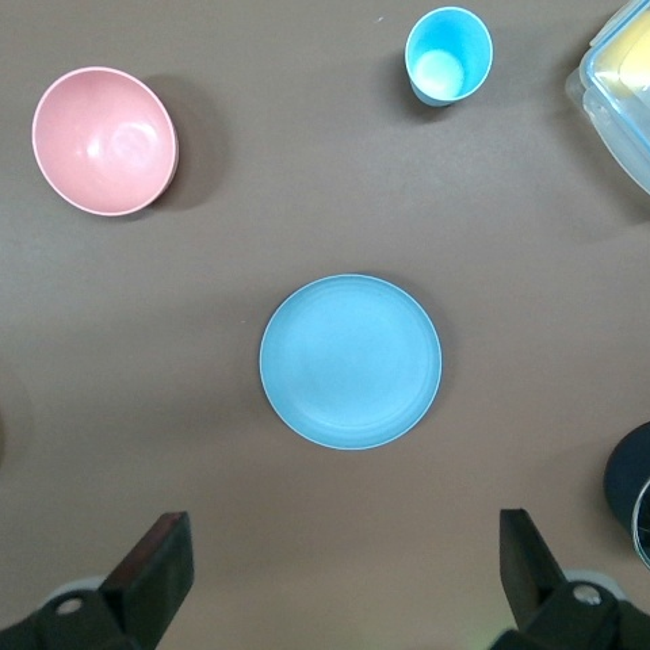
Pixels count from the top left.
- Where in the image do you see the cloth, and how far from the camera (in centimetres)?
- I can't tell, because I don't see any cloth.
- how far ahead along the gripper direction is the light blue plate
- 42.5 centimetres
